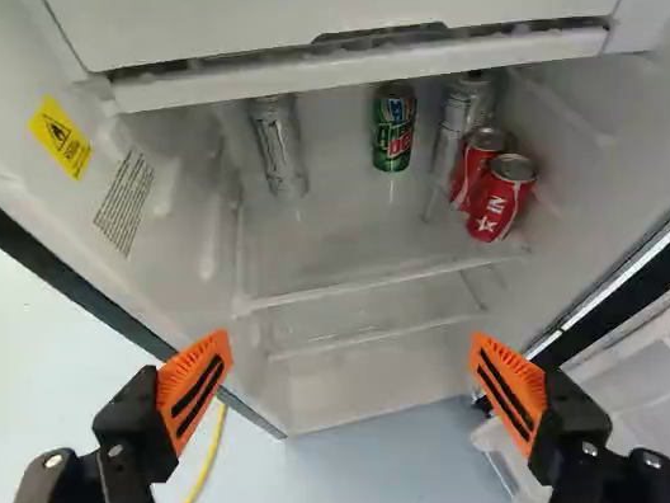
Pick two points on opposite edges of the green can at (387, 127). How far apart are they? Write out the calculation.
Physical size: about 6.4 cm
Opposite edges: (372, 127), (414, 127)
Size in pixels = 414 - 372 = 42 px
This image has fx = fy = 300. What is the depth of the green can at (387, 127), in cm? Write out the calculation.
Depth = focal length * physical size / size in pixels = 300 * 6.4 / 42 = 45.7 cm
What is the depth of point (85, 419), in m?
0.650
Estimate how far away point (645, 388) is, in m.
0.239
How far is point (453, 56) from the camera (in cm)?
20.3
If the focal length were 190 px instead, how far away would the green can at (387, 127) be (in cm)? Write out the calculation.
Depth = focal length * physical size / size in pixels = 190 * 6.4 / 42 = 29.0 cm
